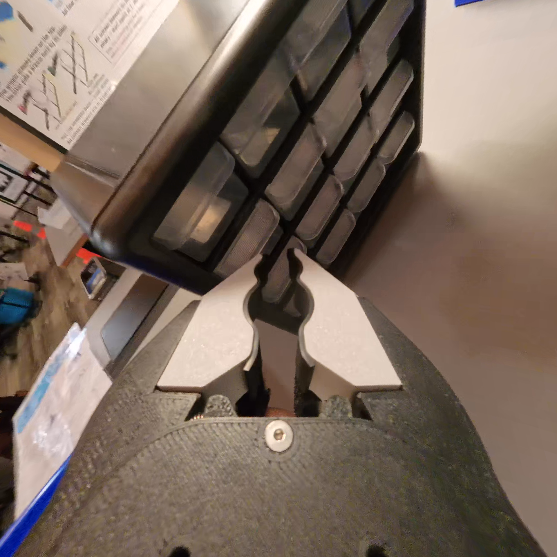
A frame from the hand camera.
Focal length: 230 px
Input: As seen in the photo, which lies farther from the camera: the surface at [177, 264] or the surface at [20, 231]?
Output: surface at [20, 231]
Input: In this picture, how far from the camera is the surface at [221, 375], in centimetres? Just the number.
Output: 6.7
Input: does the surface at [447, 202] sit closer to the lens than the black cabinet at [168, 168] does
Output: no
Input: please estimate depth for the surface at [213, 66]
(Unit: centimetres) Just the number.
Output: 9.7
